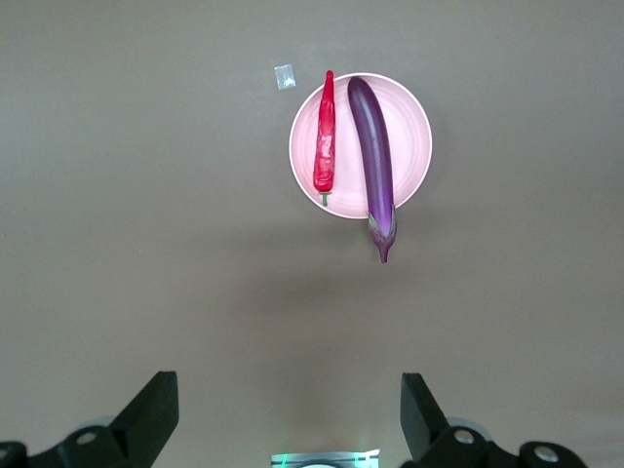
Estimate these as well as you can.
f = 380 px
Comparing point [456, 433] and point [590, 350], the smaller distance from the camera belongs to point [456, 433].
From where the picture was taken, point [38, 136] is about 22 in away.
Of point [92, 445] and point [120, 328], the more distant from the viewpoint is point [120, 328].
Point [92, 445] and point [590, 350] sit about 29 in from each other.
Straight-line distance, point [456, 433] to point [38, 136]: 27 in.
